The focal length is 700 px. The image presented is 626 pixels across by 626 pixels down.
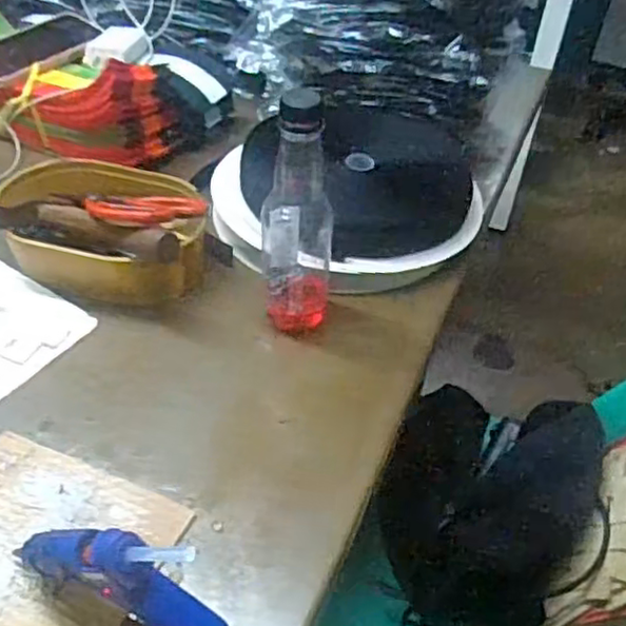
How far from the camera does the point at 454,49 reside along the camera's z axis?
67.2cm

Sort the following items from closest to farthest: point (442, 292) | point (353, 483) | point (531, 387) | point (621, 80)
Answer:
point (353, 483), point (442, 292), point (531, 387), point (621, 80)

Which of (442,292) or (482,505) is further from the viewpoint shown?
(482,505)

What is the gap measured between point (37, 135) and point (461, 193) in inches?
17.35

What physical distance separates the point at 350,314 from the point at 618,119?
70.65 inches

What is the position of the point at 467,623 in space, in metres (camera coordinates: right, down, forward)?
(0.153, 0.308, 0.689)

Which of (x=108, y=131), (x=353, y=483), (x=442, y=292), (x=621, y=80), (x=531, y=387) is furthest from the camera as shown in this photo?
(x=621, y=80)

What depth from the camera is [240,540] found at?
45.5 cm

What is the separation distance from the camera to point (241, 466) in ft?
1.630

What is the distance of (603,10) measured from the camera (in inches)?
82.47

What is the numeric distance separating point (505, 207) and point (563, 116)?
77.0cm

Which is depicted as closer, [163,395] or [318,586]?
[318,586]

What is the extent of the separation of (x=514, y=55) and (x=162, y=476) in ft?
1.986

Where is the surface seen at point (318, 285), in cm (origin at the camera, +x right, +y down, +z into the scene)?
(0.5, -2.3, 58.0)

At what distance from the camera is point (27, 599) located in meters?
0.420

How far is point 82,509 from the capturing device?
45.9 cm

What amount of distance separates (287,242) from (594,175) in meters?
1.717

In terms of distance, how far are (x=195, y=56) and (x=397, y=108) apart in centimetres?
25.2

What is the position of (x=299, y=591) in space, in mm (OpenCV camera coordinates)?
(-8, 174, 432)

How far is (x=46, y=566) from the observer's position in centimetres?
38.7

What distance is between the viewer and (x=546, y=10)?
138.4 cm

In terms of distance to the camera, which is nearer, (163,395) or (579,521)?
(163,395)

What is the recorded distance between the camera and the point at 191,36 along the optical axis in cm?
81.7
